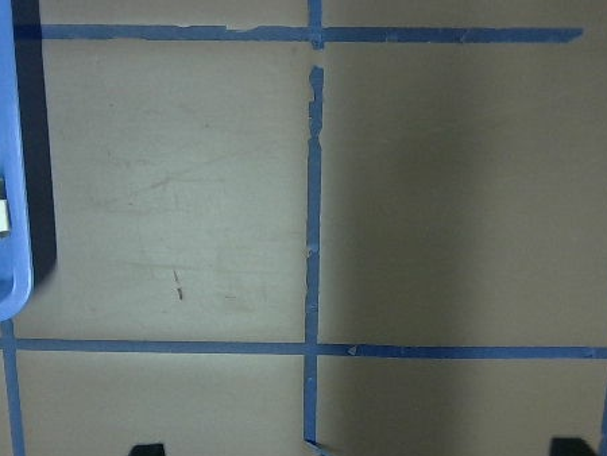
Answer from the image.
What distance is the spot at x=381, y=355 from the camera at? 19.4 inches
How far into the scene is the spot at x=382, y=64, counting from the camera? 17.3 inches
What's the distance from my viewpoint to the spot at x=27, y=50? 17.5 inches
